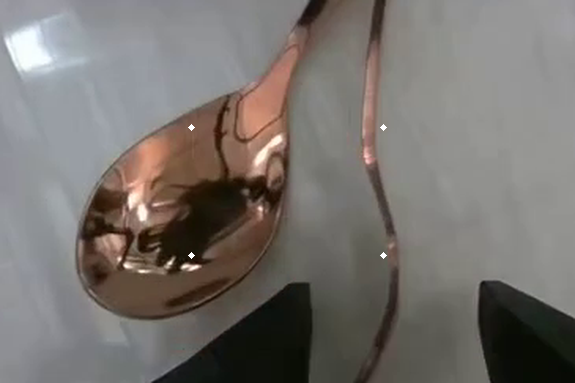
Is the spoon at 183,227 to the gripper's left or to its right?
left
